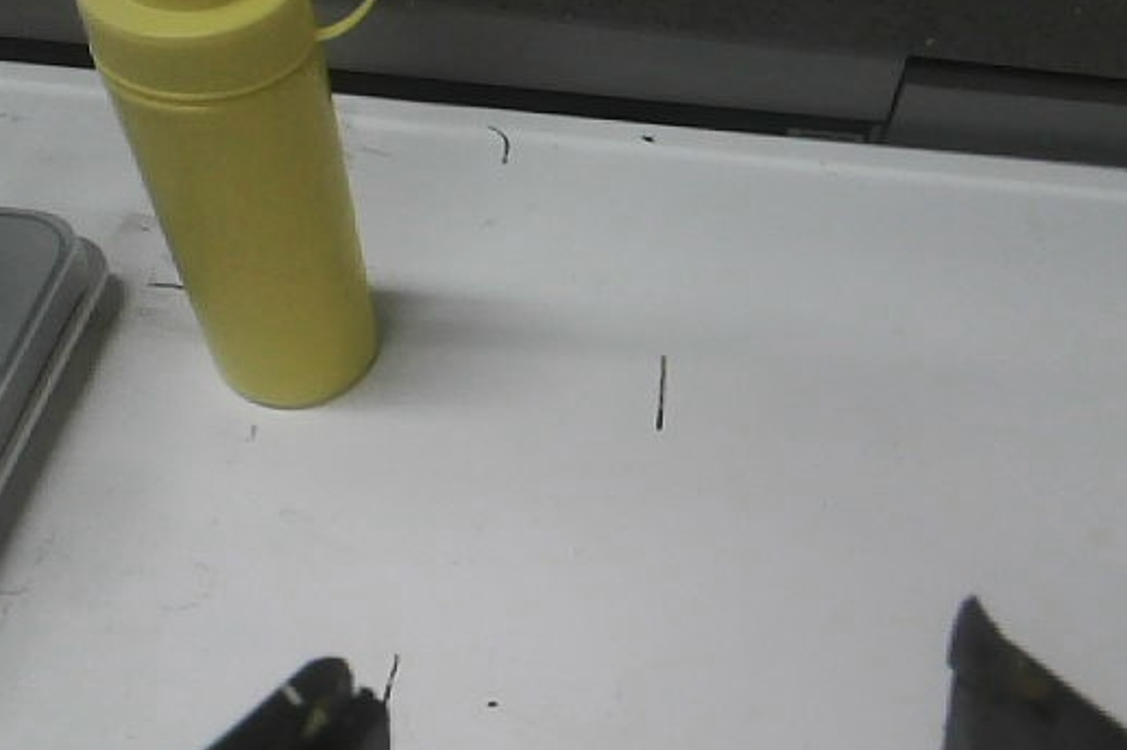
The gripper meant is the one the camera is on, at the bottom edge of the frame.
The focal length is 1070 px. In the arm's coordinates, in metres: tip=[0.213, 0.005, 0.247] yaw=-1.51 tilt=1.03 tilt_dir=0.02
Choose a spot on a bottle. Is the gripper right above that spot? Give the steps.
Bottle: pixel (245, 179)
Spot straight below the gripper: below the picture
Error right in the picture ~ -0.114 m
Error up in the picture ~ 0.209 m
Picture right, in the arm's axes = (cos(yaw), sin(yaw)) = (cos(-1.51), sin(-1.51)) = (0.061, -0.998)
Picture up, in the arm's axes = (-sin(yaw), cos(yaw)) = (0.998, 0.061)
Move = error right * picture right + error up * picture up = -0.114 * (0.061, -0.998) + 0.209 * (0.998, 0.061) = (0.202, 0.127) m
New position = tip + move = (0.213, 0.005) + (0.202, 0.127) = (0.415, 0.132) m
Length of the move = sqrt(0.202**2 + 0.127**2) = 0.239 m
Lined up (within 0.02 m)? 0.239 >= 0.02, so no
